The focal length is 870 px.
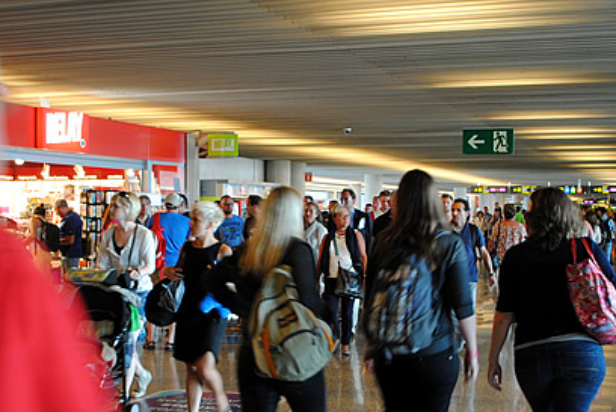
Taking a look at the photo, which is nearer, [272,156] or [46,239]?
[46,239]

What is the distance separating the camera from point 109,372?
6.56 metres

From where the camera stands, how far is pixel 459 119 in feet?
64.2

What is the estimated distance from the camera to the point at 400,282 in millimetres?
4365

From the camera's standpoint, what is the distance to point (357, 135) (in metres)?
23.4

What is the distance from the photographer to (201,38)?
34.6ft

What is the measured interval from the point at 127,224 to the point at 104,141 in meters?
11.3

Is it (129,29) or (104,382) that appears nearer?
(104,382)

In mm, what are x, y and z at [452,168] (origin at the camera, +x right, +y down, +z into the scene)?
(6500, -1693, 39484)

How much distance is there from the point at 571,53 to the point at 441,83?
313 cm

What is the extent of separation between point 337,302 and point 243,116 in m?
8.98

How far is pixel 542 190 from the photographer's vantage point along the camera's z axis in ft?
15.2

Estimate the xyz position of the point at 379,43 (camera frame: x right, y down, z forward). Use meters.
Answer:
(0.88, -2.01, 10.80)

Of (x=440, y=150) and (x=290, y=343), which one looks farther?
(x=440, y=150)

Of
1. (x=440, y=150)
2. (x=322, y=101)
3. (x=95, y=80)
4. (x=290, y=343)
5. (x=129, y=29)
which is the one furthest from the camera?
(x=440, y=150)

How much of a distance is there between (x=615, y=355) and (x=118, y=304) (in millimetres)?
6697

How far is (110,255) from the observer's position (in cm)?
781

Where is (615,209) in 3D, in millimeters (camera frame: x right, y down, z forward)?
(25027, 267, 71496)

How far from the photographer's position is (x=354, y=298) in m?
10.5

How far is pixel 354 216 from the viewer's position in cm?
1084

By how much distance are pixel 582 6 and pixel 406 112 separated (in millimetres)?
9351

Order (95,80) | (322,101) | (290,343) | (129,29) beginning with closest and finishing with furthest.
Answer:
(290,343), (129,29), (95,80), (322,101)

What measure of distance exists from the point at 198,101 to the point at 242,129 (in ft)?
18.8
